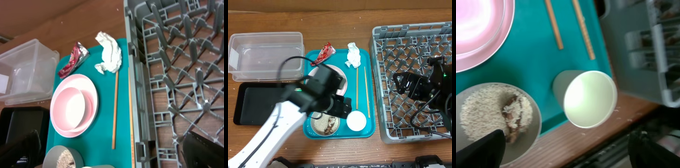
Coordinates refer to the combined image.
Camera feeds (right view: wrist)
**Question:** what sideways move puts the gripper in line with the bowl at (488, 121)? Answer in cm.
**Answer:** Compared with the fingertips, the bowl at (488, 121) sits off to the side by 11.6 centimetres left.

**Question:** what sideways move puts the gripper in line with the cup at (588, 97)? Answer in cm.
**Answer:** Compared with the fingertips, the cup at (588, 97) sits off to the side by 3.5 centimetres right.

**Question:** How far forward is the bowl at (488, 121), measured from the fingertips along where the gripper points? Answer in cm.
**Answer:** The remaining forward travel before the fingers are even with the bowl at (488, 121) is 10.3 centimetres.

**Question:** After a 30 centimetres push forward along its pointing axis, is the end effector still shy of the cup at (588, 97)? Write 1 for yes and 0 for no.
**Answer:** 0

